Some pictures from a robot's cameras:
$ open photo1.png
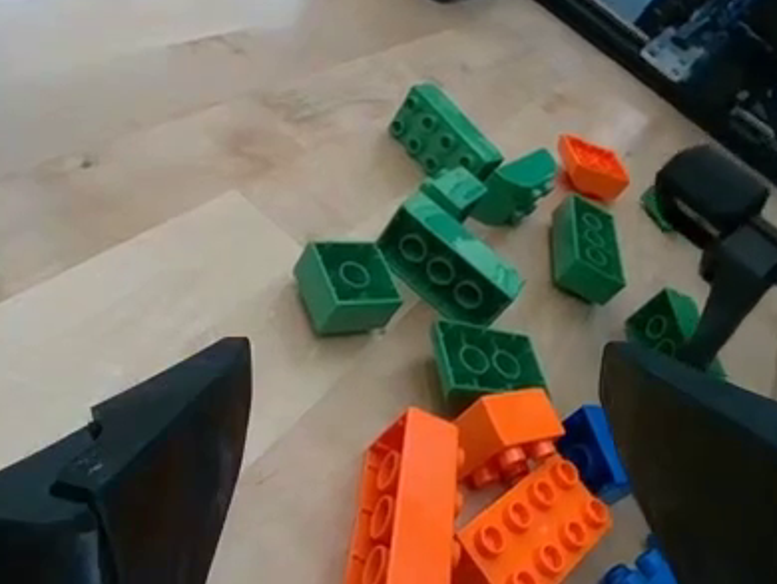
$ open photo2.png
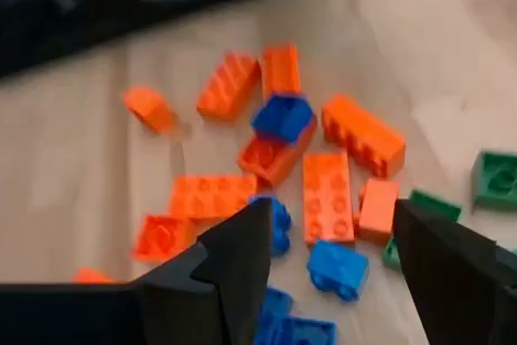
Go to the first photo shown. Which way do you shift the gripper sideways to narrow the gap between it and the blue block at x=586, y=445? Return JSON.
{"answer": "right"}

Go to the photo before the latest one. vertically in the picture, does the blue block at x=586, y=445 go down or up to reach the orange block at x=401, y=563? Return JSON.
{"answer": "down"}

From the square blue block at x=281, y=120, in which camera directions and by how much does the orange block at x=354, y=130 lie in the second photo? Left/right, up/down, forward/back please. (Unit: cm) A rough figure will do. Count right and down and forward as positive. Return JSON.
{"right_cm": 5, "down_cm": 1, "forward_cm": 0}

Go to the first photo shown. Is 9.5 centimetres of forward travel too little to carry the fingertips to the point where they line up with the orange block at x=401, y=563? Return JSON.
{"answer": false}

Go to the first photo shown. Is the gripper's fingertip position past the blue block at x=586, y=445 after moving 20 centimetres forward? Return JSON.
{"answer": true}

